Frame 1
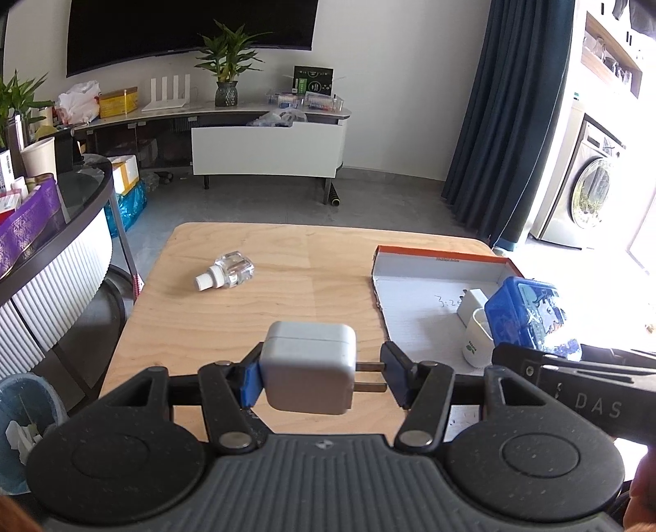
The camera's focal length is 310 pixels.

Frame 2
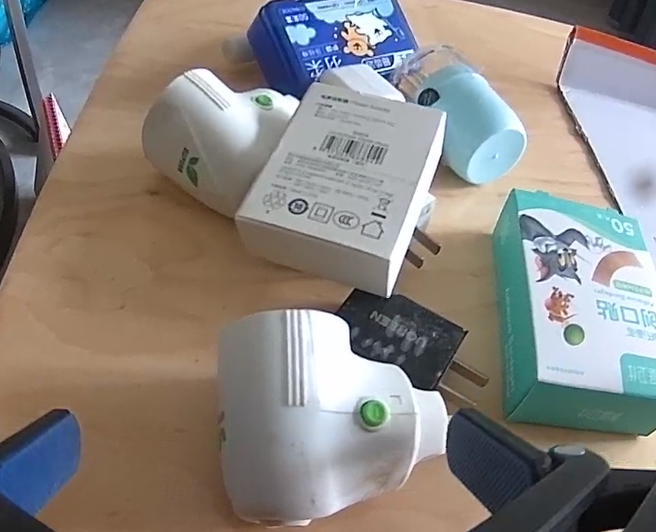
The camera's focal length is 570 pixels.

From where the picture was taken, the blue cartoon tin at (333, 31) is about 0.28 m away.
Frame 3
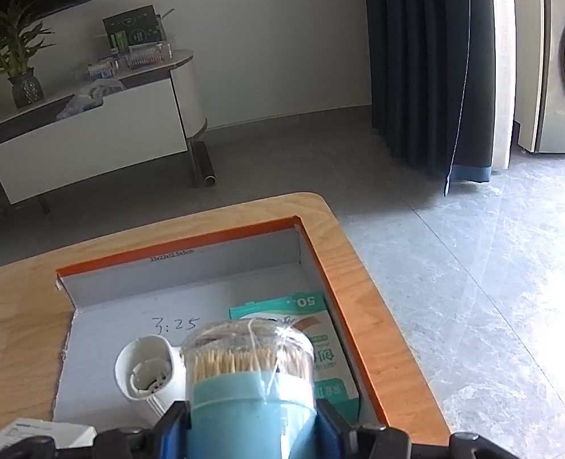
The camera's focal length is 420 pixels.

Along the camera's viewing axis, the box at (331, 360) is 0.24 m out.
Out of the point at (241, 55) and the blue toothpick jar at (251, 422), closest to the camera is the blue toothpick jar at (251, 422).
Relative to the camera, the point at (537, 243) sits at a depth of 0.98 m.
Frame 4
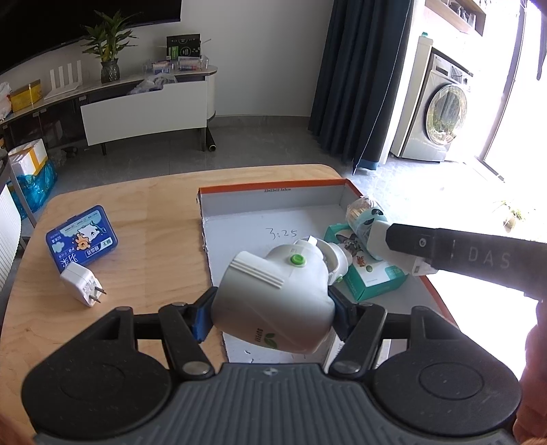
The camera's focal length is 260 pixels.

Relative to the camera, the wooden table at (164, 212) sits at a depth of 0.34 m.
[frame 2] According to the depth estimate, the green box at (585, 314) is 0.20 m from the camera.
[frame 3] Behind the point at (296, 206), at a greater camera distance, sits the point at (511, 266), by 0.44 m.
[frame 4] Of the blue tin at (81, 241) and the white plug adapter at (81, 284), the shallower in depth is the white plug adapter.
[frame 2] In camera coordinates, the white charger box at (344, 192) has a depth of 0.19 m.
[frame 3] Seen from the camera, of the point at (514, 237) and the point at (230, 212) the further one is the point at (514, 237).
